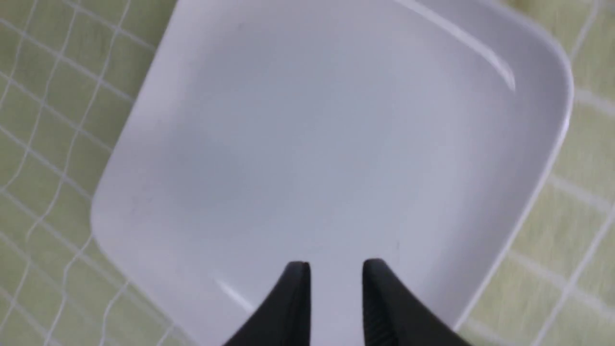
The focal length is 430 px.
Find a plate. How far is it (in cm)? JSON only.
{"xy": [307, 144], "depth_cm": 27.2}
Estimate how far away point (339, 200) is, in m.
0.26
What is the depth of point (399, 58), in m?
0.25
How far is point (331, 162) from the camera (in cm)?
26.6
